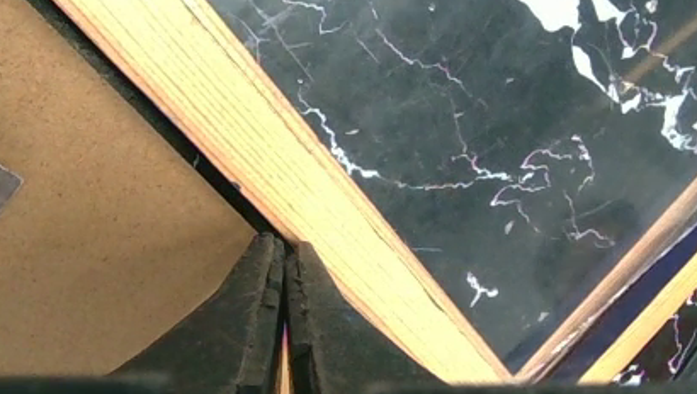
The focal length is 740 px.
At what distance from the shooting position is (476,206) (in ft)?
0.654

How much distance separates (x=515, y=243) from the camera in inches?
8.45

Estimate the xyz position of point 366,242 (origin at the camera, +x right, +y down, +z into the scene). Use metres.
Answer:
(0.004, 0.010, 0.172)

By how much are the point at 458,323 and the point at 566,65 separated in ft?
0.244

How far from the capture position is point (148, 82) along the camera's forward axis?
0.420 ft

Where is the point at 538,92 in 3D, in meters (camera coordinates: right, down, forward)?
(0.049, -0.027, 0.194)

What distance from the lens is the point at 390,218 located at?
0.606 feet

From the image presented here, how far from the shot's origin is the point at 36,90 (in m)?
0.120

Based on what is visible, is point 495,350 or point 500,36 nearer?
point 500,36

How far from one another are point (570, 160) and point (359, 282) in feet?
0.255

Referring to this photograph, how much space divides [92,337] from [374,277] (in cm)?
6.6

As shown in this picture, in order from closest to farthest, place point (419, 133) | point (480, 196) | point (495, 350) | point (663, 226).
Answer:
point (419, 133), point (480, 196), point (495, 350), point (663, 226)

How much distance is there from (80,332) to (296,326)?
6.8 centimetres

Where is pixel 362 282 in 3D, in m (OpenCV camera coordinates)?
(0.003, 0.020, 0.175)

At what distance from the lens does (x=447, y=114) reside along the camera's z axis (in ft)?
0.593

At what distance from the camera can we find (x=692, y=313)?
289mm

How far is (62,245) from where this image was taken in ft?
0.443

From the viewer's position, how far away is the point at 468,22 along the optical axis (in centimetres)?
17.3

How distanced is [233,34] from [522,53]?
0.260ft

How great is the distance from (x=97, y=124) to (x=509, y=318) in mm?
144

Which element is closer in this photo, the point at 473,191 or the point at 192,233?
the point at 192,233

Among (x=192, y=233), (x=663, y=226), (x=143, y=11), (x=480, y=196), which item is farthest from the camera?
(x=663, y=226)

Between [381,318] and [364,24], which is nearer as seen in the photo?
[364,24]
